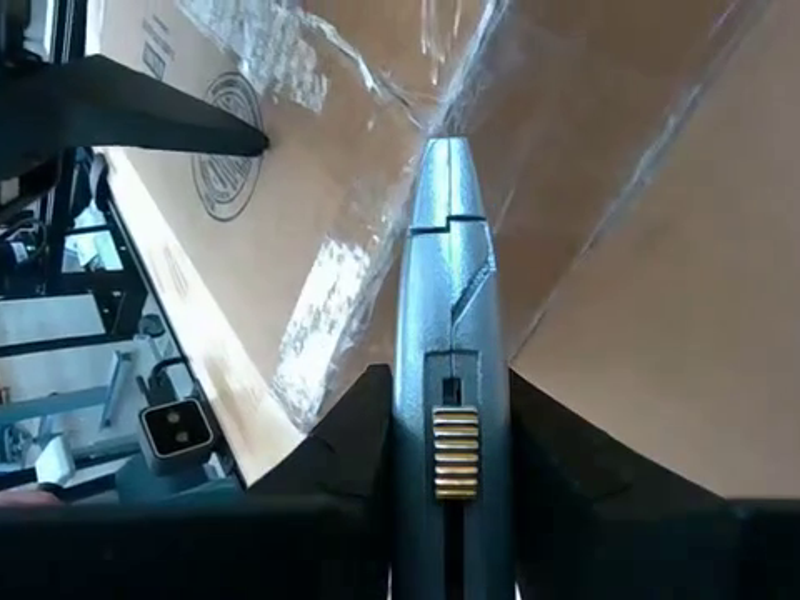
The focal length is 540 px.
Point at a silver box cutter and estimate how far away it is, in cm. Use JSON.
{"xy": [440, 317], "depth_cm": 8.1}
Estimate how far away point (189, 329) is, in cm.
44.1
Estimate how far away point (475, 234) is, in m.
0.085
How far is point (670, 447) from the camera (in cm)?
16.8
